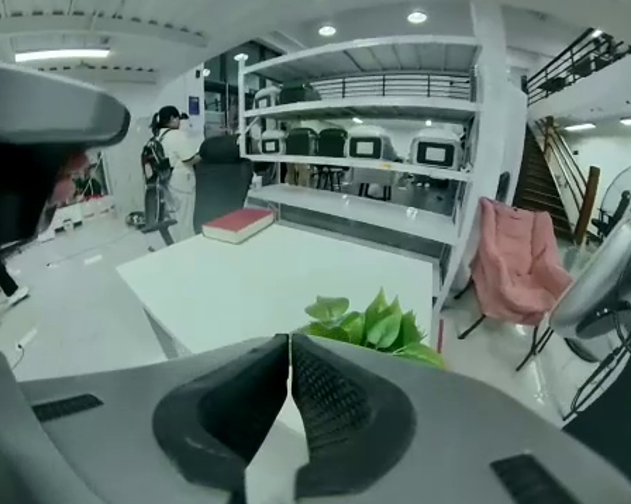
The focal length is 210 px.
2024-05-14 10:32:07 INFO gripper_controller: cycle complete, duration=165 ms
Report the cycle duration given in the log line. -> The logged cycle duration is 165 ms.
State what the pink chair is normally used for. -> Sitting on
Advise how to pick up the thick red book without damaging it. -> Grip it firmly across its closed covers so that it doesn't fall open.
Depth-wise, the potted plant at (378, 324) or the point at (465, 347): which comes first? -> potted plant at (378, 324)
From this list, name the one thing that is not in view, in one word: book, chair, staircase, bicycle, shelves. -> Bicycle
